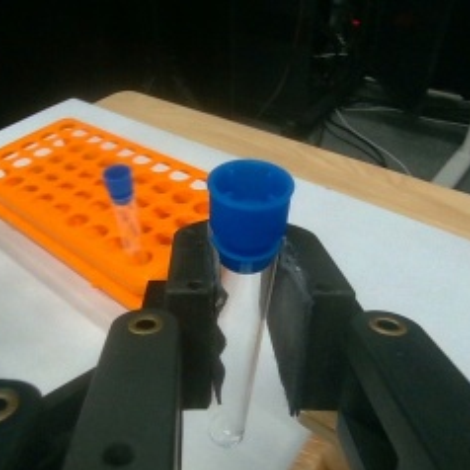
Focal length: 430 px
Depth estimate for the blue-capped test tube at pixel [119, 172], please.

236 millimetres

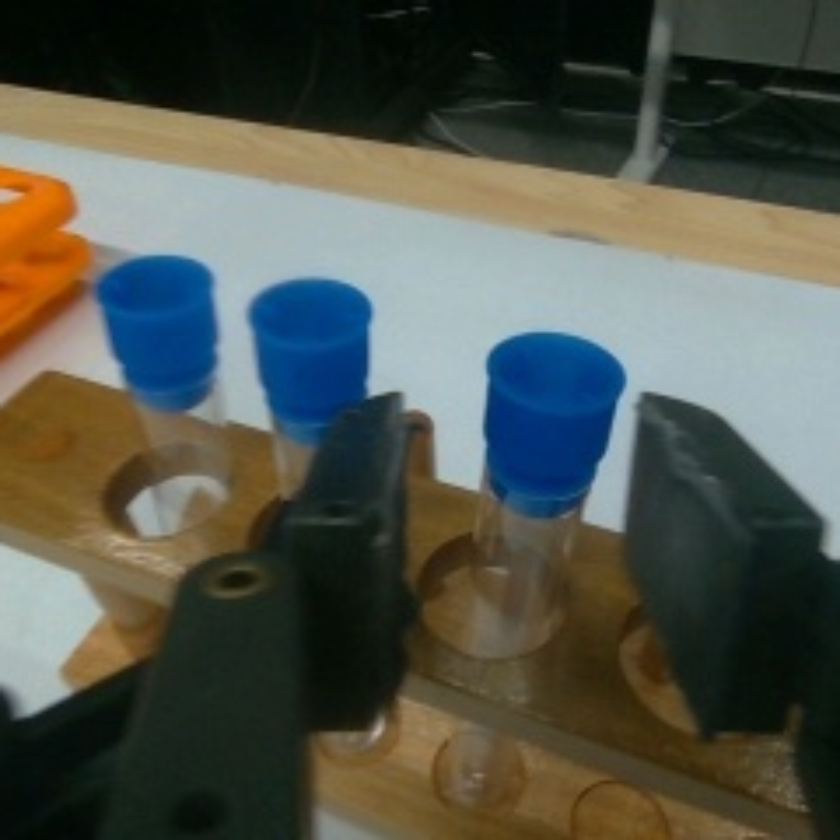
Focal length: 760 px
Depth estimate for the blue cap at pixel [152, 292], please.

107 millimetres

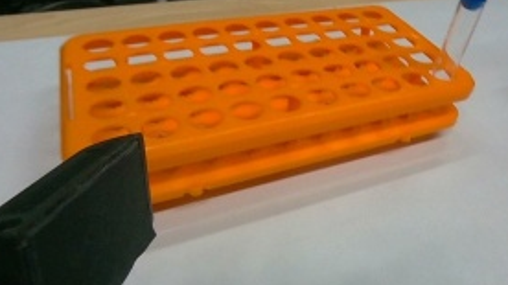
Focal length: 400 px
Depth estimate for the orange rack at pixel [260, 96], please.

226 millimetres

